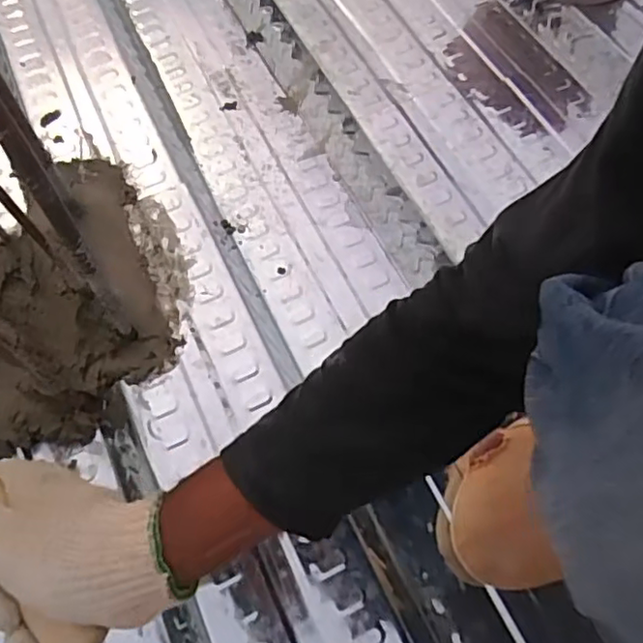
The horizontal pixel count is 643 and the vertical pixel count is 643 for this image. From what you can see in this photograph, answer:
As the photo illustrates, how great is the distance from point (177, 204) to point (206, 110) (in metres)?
0.169

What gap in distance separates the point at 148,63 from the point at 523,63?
1.579ft

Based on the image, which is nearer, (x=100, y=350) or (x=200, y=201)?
(x=100, y=350)

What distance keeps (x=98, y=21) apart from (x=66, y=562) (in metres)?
0.603

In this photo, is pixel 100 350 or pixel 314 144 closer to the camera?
pixel 100 350

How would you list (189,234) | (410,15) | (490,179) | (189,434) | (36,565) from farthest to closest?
(410,15) → (490,179) → (189,234) → (189,434) → (36,565)

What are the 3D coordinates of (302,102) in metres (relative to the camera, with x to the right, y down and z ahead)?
(-0.024, -0.265, 0.690)

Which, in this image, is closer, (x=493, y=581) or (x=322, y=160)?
(x=493, y=581)

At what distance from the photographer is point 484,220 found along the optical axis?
0.626 metres

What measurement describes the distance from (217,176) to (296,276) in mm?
152

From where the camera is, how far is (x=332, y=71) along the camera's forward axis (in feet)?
2.198

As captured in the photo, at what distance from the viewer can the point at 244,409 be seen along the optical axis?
1.741 ft

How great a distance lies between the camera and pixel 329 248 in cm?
64.3

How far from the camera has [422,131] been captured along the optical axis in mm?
659

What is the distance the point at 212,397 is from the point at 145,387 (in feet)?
0.190

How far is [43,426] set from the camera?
528 millimetres

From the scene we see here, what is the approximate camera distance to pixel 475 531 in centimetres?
54.0

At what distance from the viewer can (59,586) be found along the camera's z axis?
1.130 feet

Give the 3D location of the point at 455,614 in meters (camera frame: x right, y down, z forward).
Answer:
(0.101, 0.225, 0.555)

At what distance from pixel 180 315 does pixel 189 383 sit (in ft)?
0.203

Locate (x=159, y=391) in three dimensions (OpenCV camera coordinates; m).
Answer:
(-0.142, 0.056, 0.523)

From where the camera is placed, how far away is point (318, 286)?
0.628 m

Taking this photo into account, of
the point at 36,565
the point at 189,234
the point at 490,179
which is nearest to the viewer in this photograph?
the point at 36,565
